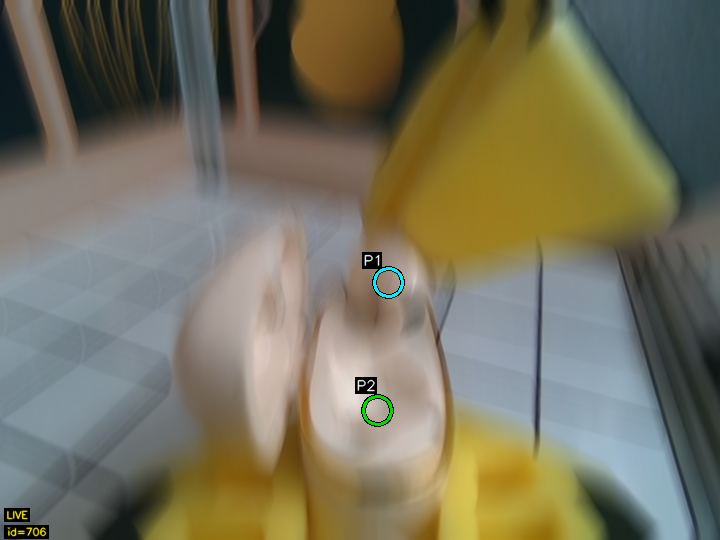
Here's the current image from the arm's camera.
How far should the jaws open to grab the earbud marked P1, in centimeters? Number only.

1.6

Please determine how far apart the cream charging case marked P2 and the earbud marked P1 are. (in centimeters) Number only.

2.2

